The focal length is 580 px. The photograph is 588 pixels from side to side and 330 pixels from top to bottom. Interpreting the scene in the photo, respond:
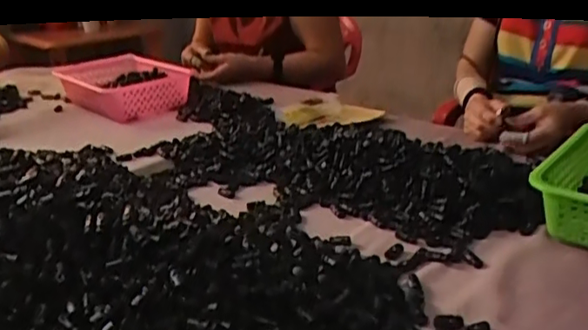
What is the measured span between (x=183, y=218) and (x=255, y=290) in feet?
0.410

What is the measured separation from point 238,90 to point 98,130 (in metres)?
0.293

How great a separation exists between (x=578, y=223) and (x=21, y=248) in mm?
598

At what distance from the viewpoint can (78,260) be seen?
1.736ft

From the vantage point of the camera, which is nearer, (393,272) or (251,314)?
(251,314)

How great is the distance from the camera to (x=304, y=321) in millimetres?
527

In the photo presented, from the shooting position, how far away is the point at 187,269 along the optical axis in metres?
0.529

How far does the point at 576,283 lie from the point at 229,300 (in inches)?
15.14

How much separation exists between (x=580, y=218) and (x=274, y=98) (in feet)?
2.235

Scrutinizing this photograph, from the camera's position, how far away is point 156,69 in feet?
4.304

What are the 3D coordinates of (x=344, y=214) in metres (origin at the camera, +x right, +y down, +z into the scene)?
(0.070, 0.068, 0.796)

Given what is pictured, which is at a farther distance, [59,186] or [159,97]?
[159,97]

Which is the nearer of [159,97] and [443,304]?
[443,304]

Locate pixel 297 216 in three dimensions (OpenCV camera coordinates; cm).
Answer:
(0.4, 7.0, 78.2)

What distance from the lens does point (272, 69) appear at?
4.489ft

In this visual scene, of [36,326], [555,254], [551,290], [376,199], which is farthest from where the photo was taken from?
[376,199]

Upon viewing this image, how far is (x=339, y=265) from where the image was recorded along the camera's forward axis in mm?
597

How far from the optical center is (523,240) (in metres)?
0.723

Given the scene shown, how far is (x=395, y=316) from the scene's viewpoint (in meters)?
0.562

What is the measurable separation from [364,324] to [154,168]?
1.694 feet

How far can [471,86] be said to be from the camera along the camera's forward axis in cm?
114.0

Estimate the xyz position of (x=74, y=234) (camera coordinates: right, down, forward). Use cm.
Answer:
(-20.6, 6.6, 54.1)

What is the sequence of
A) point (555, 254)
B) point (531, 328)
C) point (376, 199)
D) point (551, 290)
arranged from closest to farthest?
point (531, 328)
point (551, 290)
point (555, 254)
point (376, 199)
